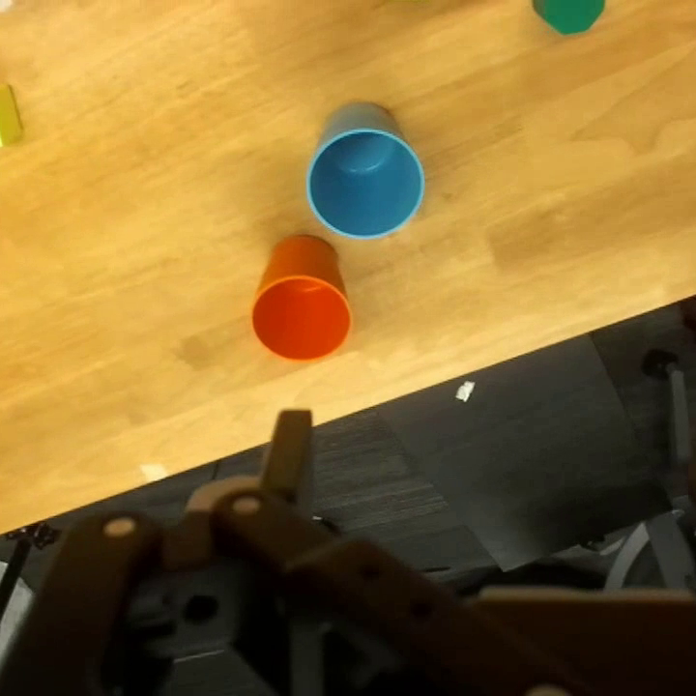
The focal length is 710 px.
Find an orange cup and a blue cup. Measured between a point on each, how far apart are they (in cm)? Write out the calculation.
Orange cup: at (301, 307), depth ≈ 56.8 cm
Blue cup: at (365, 172), depth ≈ 53.1 cm
Offset across the image ≈ 11.2 cm
Depth offset = 56.8 - 53.1 = 3.7 cm
Distance = sqrt(offset across the image^2 + depth offset^2) = sqrt(11.2^2 + 3.7^2) = 11.8 cm
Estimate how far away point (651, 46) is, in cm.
49.6
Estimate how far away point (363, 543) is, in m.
0.097
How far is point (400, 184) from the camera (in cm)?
49.2
